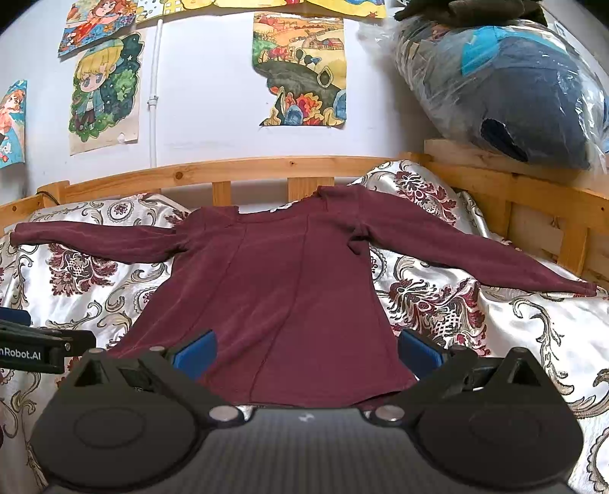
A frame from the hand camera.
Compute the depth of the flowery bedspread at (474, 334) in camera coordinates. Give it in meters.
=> 0.266
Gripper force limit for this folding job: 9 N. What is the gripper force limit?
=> 9 N
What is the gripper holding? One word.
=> Nothing
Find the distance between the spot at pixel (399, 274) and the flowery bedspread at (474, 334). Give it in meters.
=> 0.159
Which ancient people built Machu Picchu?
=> The Inca
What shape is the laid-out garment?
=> T-shaped, with sleeves spread wide
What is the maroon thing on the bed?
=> It is a long-sleeved top.
